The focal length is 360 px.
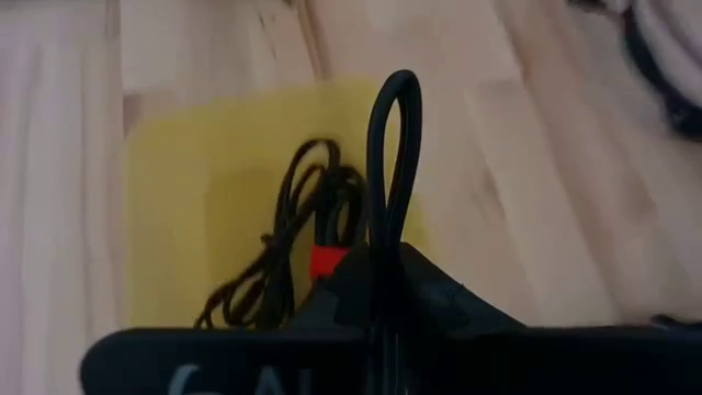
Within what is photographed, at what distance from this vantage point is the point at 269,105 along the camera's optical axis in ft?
0.776

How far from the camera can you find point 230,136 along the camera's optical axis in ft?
0.755

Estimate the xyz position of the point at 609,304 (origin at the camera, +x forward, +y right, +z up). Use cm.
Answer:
(19.7, 14.3, -5.8)

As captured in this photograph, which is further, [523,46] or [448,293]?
[523,46]

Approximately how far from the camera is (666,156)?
223 millimetres

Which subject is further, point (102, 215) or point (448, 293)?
point (102, 215)

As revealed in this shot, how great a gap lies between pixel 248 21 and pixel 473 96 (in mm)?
169

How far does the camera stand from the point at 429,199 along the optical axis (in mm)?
216

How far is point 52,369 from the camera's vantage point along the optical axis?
0.191 m

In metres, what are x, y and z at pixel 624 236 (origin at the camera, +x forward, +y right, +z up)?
(0.208, 0.161, -0.021)

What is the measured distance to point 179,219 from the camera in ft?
0.703

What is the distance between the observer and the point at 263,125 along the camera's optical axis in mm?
232

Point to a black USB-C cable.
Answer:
(395,133)

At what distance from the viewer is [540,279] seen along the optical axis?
202 mm

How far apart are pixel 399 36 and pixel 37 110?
0.253 meters

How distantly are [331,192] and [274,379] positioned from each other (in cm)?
17.2

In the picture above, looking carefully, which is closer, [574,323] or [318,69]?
[574,323]

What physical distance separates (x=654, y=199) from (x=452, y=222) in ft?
0.413

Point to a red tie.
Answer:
[325,258]
